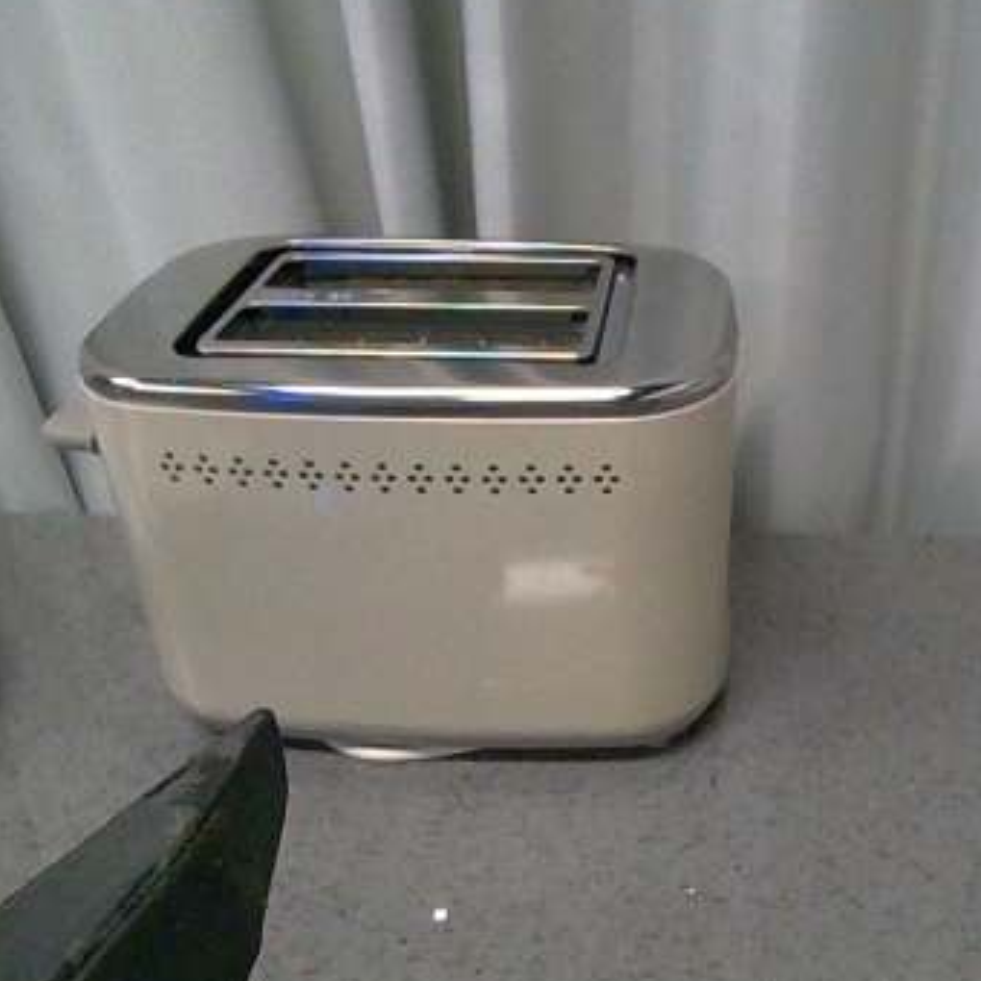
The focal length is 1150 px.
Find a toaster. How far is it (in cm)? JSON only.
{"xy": [422, 471], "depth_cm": 41.0}
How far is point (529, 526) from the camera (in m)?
0.421
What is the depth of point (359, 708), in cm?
47.3
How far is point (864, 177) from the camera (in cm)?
56.5
